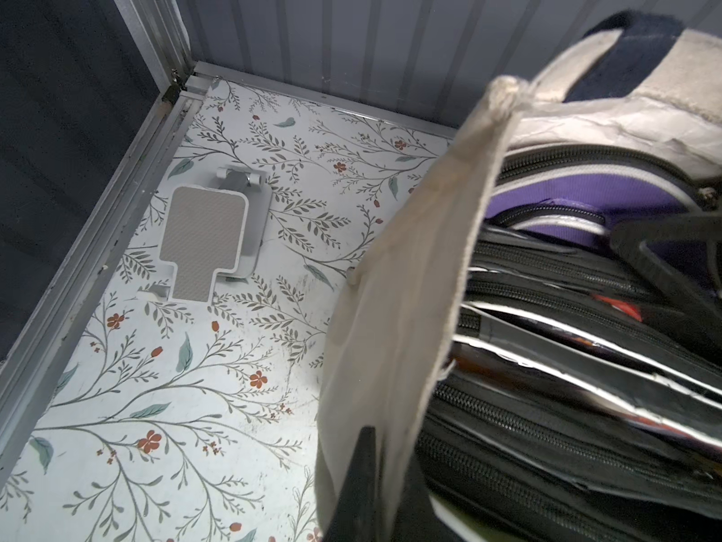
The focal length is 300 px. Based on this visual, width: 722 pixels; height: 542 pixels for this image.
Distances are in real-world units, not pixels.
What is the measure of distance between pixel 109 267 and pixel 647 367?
0.434 m

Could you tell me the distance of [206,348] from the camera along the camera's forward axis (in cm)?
29.0

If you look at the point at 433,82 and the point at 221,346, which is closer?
the point at 221,346

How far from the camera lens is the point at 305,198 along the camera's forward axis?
36.2 cm

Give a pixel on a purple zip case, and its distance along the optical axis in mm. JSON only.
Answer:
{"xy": [595, 193], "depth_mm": 139}

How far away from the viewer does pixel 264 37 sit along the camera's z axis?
40.8 centimetres

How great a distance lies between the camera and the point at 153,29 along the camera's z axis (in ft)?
1.290

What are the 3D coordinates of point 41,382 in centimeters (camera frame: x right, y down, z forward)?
(-27.0, 8.9, 27.7)

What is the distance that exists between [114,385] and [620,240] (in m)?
0.375

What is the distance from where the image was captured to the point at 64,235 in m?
0.345

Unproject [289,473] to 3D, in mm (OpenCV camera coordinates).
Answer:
(-59, 160, 261)

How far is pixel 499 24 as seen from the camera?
347mm

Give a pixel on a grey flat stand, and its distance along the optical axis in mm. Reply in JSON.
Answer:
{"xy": [205, 243], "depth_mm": 268}

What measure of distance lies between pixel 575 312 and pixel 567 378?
30mm

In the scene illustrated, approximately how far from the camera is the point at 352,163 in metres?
0.388

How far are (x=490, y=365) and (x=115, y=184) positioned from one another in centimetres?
45.1

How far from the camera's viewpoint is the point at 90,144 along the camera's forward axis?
358 millimetres

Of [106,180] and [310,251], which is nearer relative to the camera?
[310,251]

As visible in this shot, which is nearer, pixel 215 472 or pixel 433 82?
pixel 215 472
